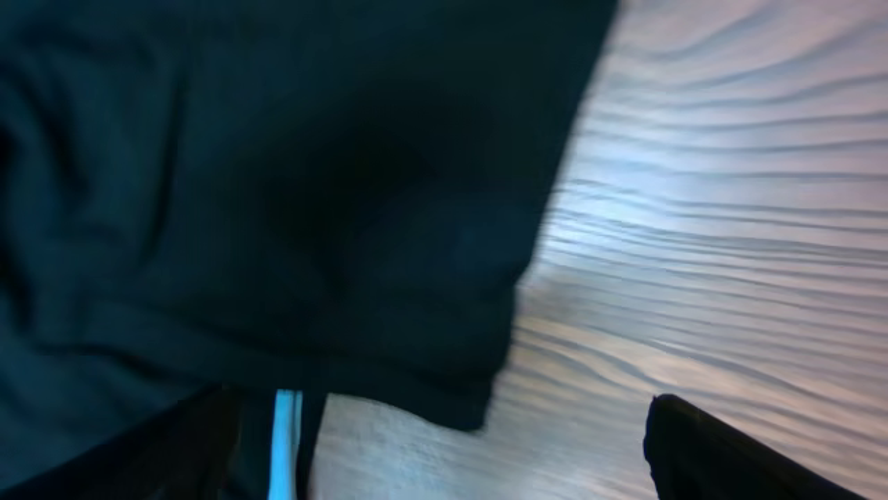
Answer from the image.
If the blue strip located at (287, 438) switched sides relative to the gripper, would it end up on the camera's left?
No
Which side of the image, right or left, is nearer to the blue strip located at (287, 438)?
Left
